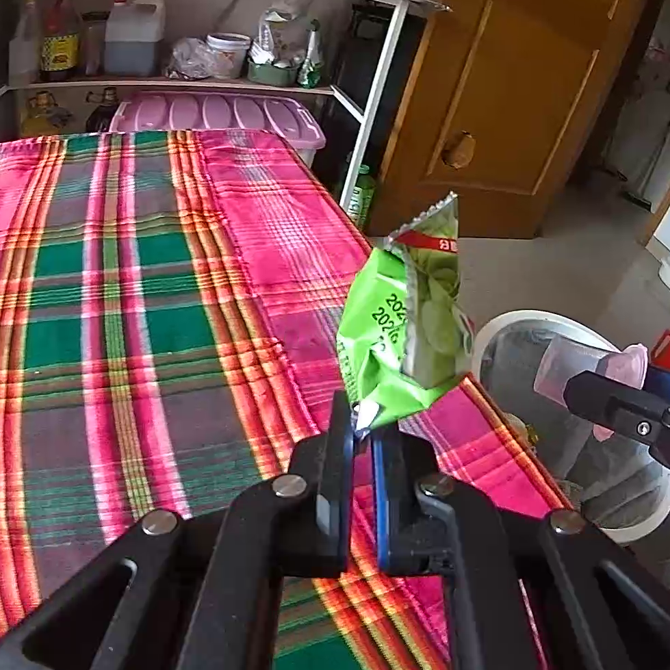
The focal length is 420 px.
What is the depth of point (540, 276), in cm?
144.2
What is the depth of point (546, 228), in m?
1.80
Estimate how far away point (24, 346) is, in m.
0.17
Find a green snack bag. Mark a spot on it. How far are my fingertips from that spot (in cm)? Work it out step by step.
Where the fingertips would meet: at (359, 402), depth ≈ 13.1 cm
Green snack bag: at (402, 336), depth ≈ 8.3 cm
Ahead = object depth − fingertip depth = 8.3 − 13.1 = -4.8 cm
Right of the fingertips ≈ 0.9 cm
Down from the fingertips ≈ -2.6 cm
Total distance = √(ahead² + right² + down²) = √((-4.8)² + 0.9² + (-2.6)²) = 5.5 cm
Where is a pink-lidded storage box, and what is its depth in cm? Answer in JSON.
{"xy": [284, 117], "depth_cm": 104.6}
